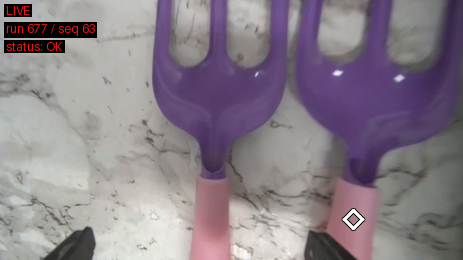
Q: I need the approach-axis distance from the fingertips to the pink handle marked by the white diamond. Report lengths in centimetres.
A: 1.2 centimetres.
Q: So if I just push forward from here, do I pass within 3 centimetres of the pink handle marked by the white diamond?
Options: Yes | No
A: No
